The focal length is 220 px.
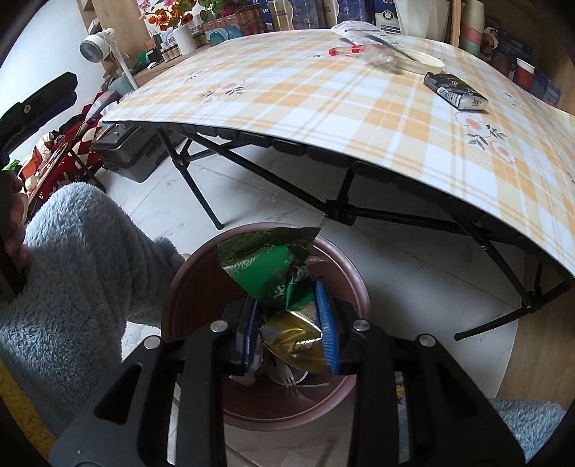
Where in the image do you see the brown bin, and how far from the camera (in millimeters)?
(194, 287), 291 millimeters

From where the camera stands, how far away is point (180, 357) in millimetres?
63

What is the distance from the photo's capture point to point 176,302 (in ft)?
0.850

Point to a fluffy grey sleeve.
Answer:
[79,258]

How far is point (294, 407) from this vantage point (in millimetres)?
203

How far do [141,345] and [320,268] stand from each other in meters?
0.266

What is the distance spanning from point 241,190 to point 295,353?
0.768 m

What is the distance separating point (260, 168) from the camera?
0.328 meters

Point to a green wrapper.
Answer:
(272, 269)

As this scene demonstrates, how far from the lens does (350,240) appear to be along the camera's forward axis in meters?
0.635

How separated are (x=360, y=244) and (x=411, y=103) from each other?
50.9 centimetres

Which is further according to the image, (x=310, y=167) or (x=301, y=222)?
(x=310, y=167)

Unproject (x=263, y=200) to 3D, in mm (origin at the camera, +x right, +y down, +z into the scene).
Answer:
(-84, -104, 766)

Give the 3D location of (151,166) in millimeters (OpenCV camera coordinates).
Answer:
(-738, -347, 998)

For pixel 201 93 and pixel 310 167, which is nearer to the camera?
pixel 201 93

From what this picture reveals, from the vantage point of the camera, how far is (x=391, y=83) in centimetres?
17.5

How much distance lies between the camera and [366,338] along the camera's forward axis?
0.070 meters

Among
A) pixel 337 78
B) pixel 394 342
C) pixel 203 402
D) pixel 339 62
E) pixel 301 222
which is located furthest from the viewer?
pixel 301 222

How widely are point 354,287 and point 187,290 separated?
0.722ft

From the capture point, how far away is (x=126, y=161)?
859 mm
